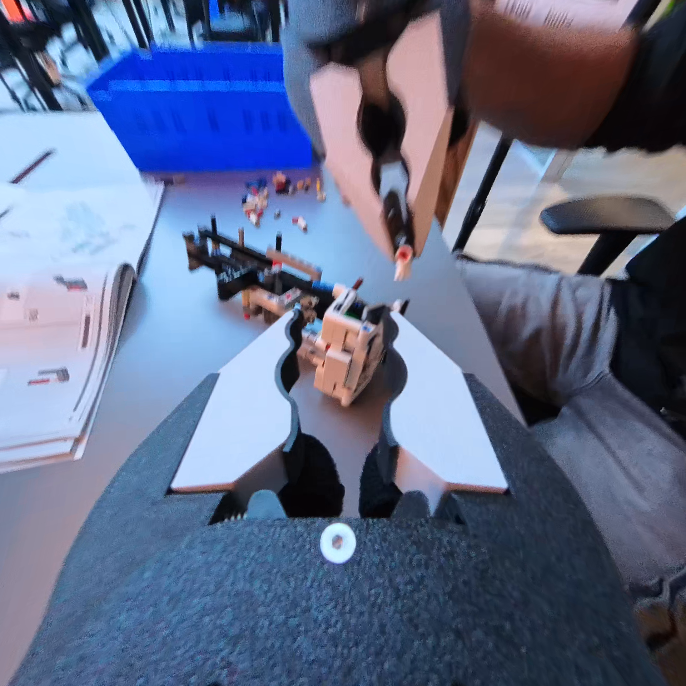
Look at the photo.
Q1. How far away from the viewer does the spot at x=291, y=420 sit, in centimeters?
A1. Approximately 7.7 centimeters.

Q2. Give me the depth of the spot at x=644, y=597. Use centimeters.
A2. Approximately 29.8 centimeters.

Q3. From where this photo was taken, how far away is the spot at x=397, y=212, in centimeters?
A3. Around 13.9 centimeters.

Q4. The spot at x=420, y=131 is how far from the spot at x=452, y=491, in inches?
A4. ~5.9 inches

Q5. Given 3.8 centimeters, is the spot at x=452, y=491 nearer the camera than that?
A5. no

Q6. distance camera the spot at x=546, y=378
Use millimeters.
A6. The camera is 500 millimeters from the spot at x=546, y=378.

